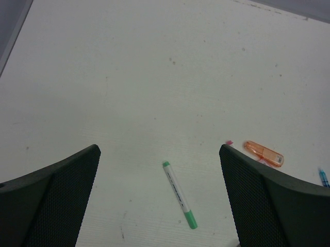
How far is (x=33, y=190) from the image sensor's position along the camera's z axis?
0.255 feet

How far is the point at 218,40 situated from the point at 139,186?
368mm

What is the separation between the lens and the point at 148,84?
0.403 metres

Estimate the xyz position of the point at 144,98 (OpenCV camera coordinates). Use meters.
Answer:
(-0.046, -0.053, 0.394)

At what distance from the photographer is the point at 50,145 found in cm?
33.7

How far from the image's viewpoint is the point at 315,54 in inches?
20.35

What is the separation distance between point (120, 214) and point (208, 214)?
0.152m

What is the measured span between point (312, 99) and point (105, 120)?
47.5 cm

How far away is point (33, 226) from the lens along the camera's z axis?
78 mm

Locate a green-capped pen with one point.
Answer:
(178,194)

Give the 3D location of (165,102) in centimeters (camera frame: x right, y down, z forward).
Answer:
(-0.6, -4.5, 40.0)

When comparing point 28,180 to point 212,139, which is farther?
point 212,139

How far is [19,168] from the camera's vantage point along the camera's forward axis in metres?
0.320

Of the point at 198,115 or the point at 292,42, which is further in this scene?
the point at 292,42

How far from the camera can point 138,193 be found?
344mm

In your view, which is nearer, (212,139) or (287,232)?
(287,232)

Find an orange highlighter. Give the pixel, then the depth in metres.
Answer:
[263,153], 0.398 metres

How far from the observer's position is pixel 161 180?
1.172 ft

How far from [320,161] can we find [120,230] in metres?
0.435
